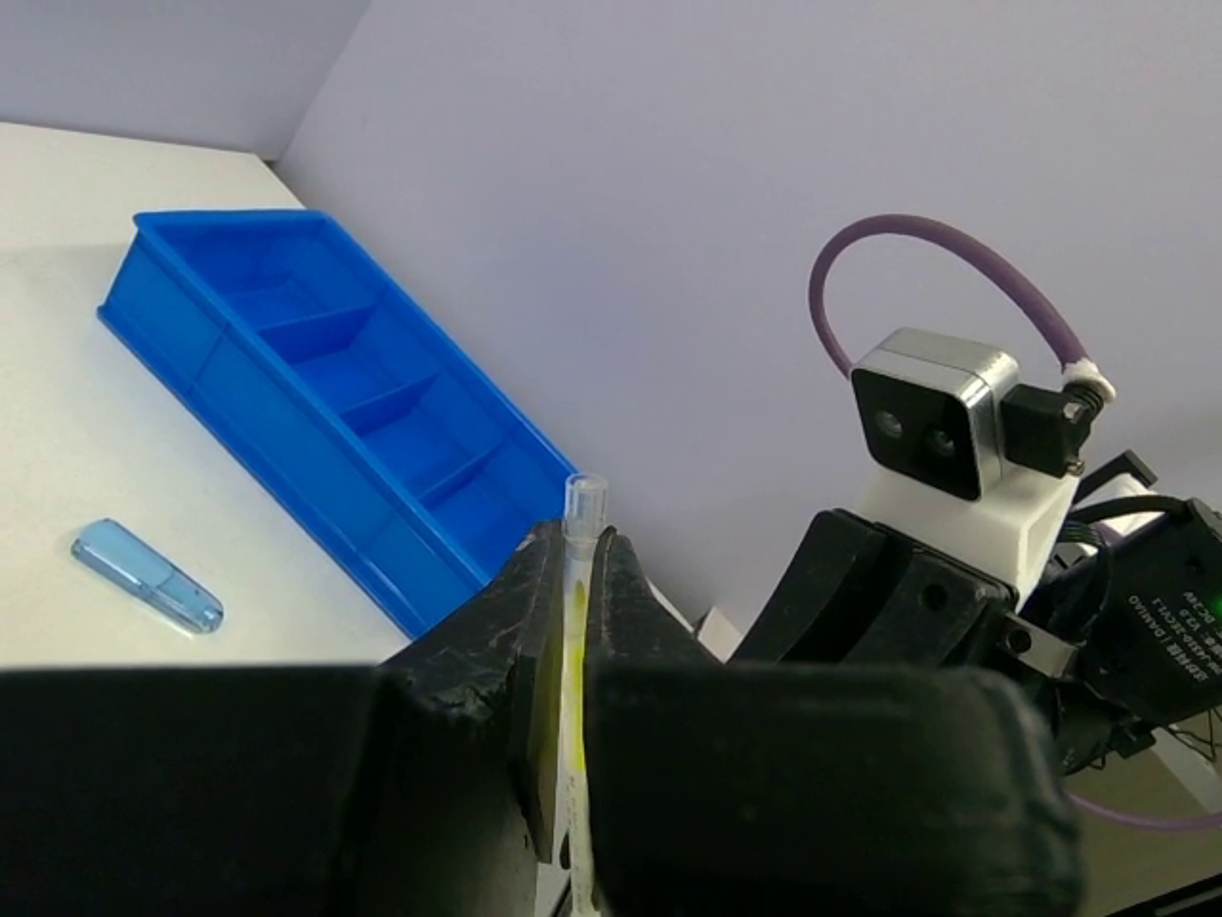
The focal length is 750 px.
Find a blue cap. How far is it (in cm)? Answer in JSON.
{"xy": [147, 577], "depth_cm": 40.4}
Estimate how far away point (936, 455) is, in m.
0.21
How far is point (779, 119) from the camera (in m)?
0.67
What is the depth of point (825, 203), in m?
0.68
